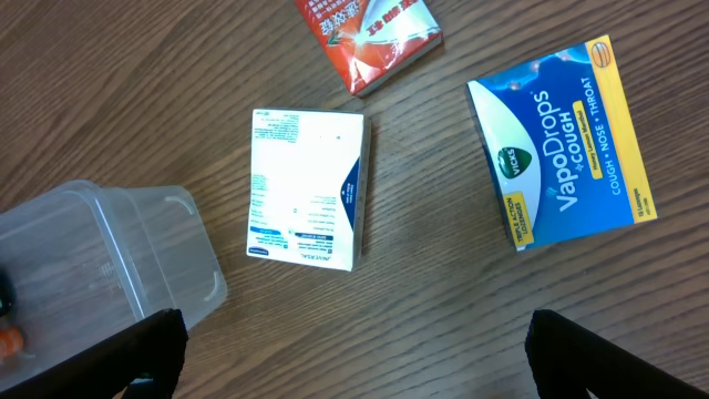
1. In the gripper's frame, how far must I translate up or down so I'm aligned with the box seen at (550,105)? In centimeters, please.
3.2 centimeters up.
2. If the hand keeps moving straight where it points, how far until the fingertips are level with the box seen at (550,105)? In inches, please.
5.8 inches.
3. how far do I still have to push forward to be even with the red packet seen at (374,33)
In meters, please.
0.184 meters.
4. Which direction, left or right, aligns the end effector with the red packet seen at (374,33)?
Right.
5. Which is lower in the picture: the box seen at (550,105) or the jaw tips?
The jaw tips.
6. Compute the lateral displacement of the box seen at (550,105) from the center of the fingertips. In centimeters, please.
11.9 centimeters to the right.
